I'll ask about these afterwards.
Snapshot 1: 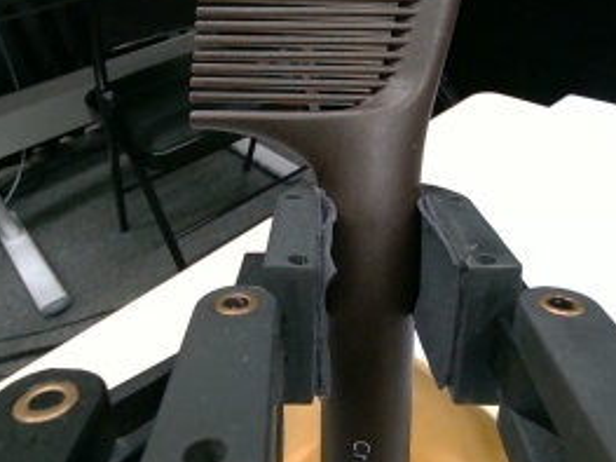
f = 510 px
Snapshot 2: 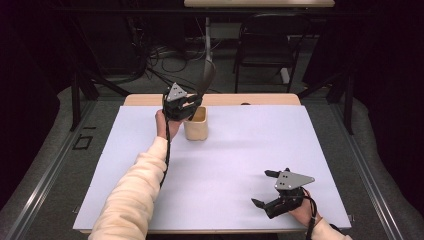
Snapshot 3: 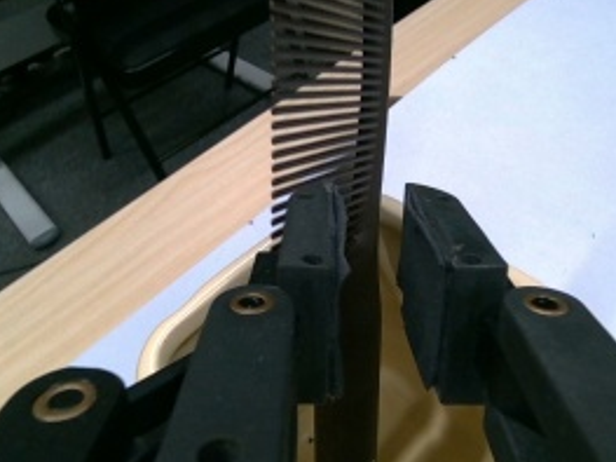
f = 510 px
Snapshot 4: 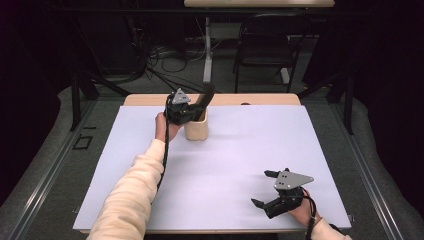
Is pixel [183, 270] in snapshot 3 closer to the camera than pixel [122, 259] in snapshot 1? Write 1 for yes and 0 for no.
1

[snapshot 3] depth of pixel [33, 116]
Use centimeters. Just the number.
165.5

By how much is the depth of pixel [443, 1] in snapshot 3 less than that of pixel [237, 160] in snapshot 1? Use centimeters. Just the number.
122.8

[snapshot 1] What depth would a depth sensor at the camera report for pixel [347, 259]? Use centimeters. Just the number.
9.9

